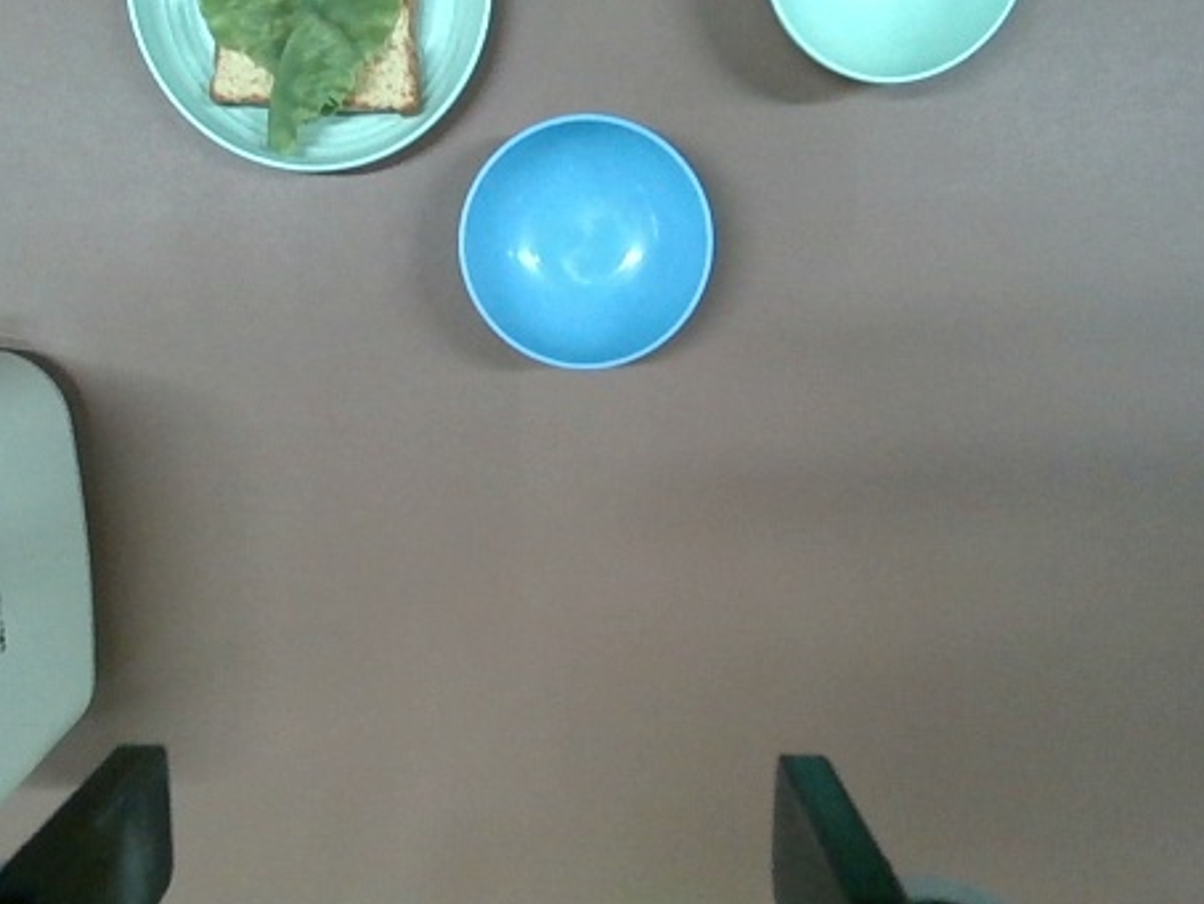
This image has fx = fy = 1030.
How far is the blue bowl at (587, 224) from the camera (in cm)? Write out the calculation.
True size ≈ 13.6 cm
Edges: (586, 115), (586, 367)
Apparent size = 367 − 115 = 252 px
Distance = focal length × true size / apparent size = 1030 × 13.6 / 252 = 55.6 cm
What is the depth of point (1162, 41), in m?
0.572
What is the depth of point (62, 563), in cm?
59.1
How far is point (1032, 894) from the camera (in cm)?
68.0
